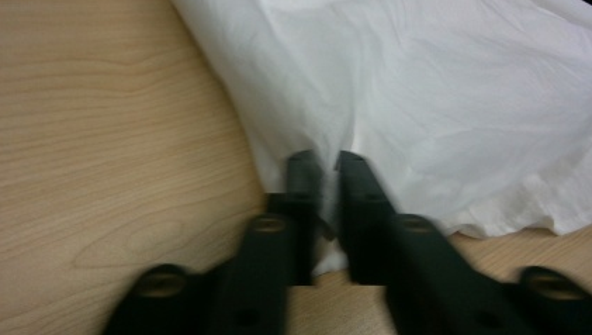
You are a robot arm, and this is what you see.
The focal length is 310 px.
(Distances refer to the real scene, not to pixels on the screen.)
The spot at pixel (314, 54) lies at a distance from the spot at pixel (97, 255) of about 6 inches.
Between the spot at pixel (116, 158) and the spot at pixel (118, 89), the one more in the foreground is the spot at pixel (116, 158).
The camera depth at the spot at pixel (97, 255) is 5 inches.
